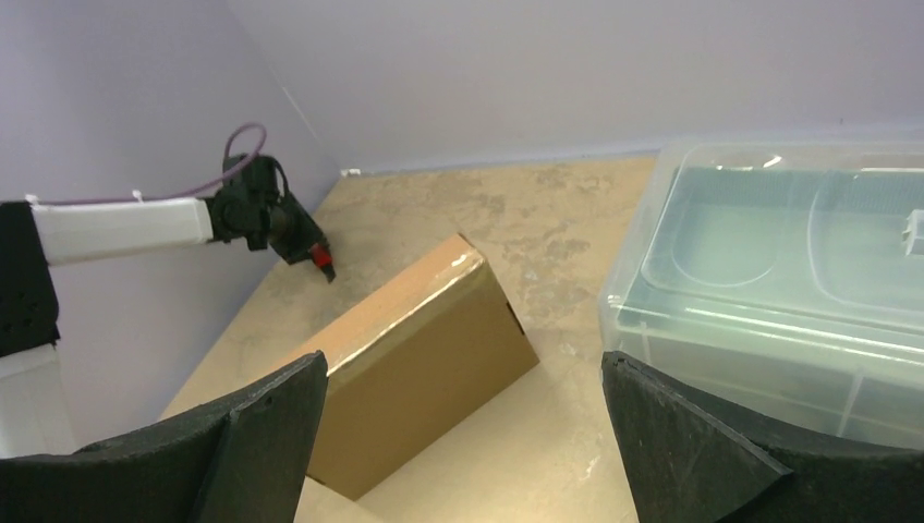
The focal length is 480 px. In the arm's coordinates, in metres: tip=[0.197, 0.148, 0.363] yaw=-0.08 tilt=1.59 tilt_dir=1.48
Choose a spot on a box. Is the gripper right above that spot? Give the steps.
Box: at (462, 372)
Going straight down, the gripper lands: below the picture
Error right in the picture ≈ -0.117 m
Error up in the picture ≈ 0.183 m
Picture right, in the arm's axes = (cos(yaw), sin(yaw)) = (cos(-0.08), sin(-0.08)) = (0.997, -0.080)
Picture up, in the arm's axes = (-sin(yaw), cos(yaw)) = (0.080, 0.997)
Move = error right × picture right + error up × picture up = -0.117 × (0.997, -0.080) + 0.183 × (0.080, 0.997) = (-0.102, 0.192) m
New position = tip + move = (0.197, 0.148) + (-0.102, 0.192) = (0.095, 0.340) m
Length of the move = √((-0.102)² + 0.192²) = 0.217 m
Lined up (within 0.02 m)? 0.217 ≥ 0.02, so no
